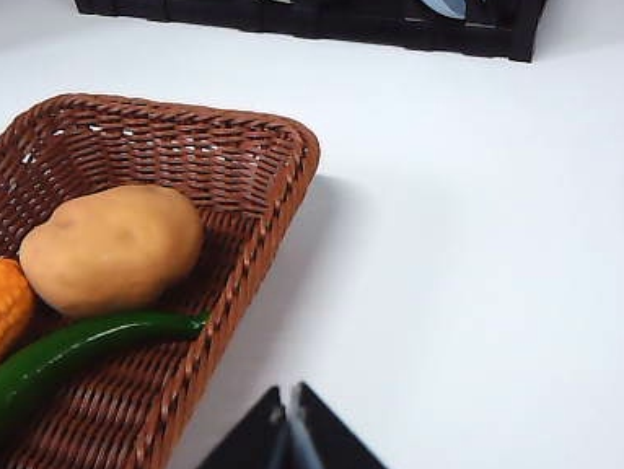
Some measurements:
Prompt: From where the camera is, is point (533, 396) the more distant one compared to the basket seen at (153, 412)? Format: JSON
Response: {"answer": true}

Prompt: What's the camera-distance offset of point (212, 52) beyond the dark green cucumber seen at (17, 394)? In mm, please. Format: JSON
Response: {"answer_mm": 285}

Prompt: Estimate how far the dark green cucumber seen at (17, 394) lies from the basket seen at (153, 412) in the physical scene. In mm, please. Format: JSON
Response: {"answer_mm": 82}

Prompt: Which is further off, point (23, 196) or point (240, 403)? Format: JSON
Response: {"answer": "point (23, 196)"}

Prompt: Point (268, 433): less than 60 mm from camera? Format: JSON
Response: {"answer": false}

